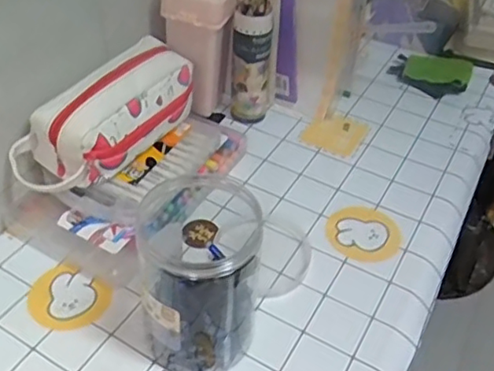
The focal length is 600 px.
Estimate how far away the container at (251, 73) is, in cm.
76.5
